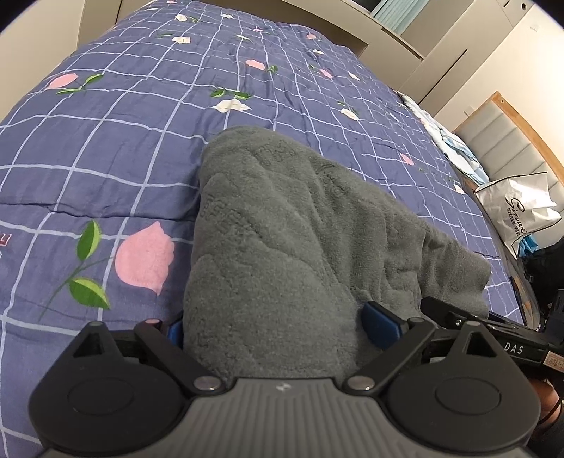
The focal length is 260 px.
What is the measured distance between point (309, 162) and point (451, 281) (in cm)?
15.8

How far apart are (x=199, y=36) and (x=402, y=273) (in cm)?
60.9

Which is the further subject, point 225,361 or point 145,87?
point 145,87

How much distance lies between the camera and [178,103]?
0.26 m

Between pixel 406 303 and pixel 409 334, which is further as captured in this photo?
pixel 406 303

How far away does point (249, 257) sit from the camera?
4.47 inches

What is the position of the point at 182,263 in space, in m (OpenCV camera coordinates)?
(-0.070, 0.013, 0.167)

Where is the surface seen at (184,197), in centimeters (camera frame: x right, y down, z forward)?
(-8.1, -3.8, 19.6)

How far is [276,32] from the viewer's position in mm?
736

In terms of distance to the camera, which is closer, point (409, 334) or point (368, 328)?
point (409, 334)

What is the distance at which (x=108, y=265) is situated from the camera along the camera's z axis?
0.465 ft

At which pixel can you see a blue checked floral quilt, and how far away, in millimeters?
(105, 158), 174 millimeters

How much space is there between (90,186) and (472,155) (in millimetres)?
1542

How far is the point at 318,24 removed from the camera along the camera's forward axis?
51.50 inches

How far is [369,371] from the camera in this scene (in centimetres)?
6.5

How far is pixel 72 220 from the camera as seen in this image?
141mm

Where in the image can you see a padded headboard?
[510,140]

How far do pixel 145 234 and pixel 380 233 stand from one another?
0.16 m

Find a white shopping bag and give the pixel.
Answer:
(521, 211)

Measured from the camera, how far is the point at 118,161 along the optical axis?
0.594 feet
